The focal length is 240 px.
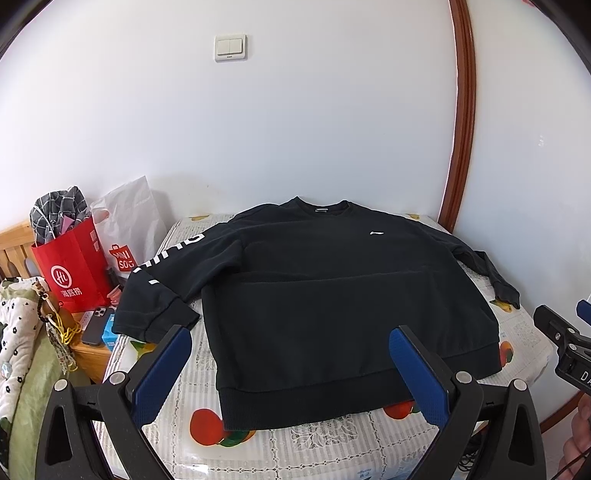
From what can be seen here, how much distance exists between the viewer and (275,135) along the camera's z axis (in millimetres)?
636

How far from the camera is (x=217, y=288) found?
401mm

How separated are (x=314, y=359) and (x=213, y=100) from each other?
66.9 centimetres

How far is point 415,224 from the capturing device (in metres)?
0.669

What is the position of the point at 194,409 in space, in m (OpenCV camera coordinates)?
(-0.125, 0.207, 0.216)

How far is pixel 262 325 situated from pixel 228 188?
1.570 ft

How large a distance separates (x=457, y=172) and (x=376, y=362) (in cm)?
79.4

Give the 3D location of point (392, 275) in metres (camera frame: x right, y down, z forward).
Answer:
(0.187, 0.066, 0.424)

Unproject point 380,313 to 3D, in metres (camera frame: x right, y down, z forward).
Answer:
(0.139, 0.117, 0.352)

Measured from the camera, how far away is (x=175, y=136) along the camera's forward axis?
581 millimetres

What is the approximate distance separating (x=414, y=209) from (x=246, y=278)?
693mm

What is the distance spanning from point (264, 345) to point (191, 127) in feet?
1.987

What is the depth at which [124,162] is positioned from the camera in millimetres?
578

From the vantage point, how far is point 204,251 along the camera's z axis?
503 millimetres

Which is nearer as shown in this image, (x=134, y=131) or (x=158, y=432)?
(x=158, y=432)

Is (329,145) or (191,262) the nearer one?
(191,262)

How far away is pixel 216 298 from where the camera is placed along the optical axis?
14.85 inches

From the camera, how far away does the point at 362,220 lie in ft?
2.273

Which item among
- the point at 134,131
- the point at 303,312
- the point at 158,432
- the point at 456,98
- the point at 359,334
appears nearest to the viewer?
the point at 158,432

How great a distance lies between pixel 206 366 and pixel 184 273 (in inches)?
8.80

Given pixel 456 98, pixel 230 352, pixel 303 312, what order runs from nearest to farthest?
pixel 230 352
pixel 303 312
pixel 456 98

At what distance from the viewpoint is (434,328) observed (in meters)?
0.320

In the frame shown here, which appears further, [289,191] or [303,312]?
[289,191]
